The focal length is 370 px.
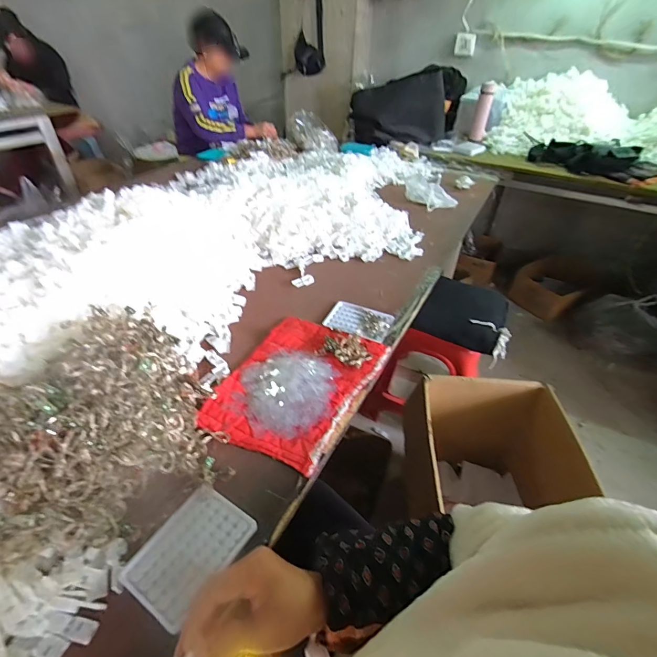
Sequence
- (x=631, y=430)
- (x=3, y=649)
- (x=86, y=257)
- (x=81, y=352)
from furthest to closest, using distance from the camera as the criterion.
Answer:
(x=631, y=430), (x=86, y=257), (x=81, y=352), (x=3, y=649)

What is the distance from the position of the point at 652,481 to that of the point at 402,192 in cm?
133.0

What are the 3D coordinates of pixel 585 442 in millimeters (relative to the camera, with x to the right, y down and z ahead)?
(988, 436, 1418)

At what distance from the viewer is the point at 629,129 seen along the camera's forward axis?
5.657 feet

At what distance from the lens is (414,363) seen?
163.6 centimetres

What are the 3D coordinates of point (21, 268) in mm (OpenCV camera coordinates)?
(-566, -110, 681)

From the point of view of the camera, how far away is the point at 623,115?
1800mm

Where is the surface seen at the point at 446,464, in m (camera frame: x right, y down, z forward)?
(0.374, 0.431, 1.169)

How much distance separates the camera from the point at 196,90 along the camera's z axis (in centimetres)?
175.2

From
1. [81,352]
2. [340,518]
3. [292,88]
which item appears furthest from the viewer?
[292,88]

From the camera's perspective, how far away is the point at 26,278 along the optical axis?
2.175ft

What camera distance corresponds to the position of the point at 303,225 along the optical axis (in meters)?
1.01

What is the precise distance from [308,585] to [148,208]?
75.8 centimetres

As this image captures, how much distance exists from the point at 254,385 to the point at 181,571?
283mm

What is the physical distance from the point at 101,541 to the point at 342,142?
5.515 feet

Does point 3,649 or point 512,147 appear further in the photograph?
point 512,147

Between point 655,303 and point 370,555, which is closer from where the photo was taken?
point 370,555

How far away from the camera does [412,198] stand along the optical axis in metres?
1.29

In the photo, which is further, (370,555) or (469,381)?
(469,381)

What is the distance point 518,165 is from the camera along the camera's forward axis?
5.136ft

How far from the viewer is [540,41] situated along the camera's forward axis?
1.79 meters

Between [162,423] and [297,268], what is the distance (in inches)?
21.44

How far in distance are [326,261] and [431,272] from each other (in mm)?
275
